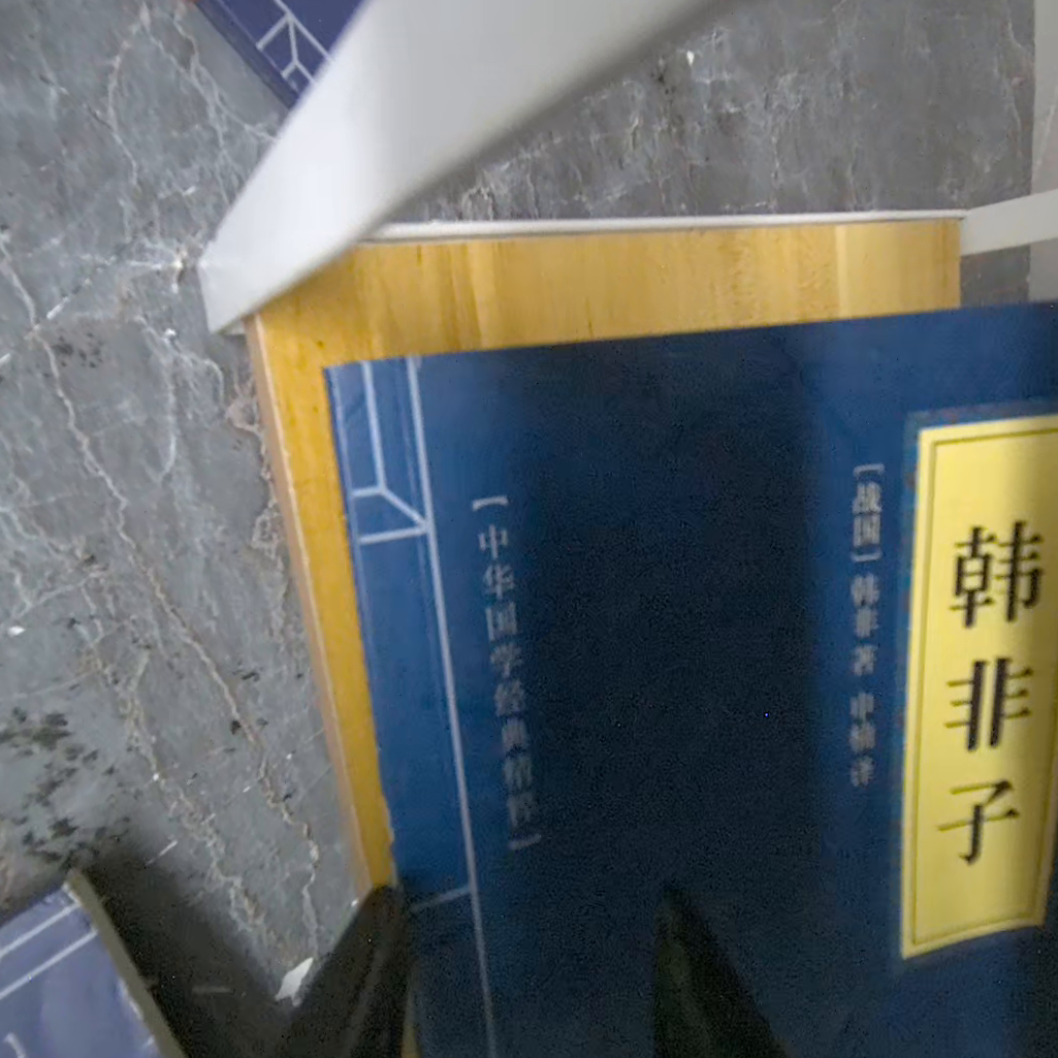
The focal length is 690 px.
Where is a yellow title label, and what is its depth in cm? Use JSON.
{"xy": [1001, 474], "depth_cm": 11.3}
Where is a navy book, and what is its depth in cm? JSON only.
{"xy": [761, 577], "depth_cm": 10.4}
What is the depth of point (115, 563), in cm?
12.9
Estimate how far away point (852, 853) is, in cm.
11.9
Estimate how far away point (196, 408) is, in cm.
13.4
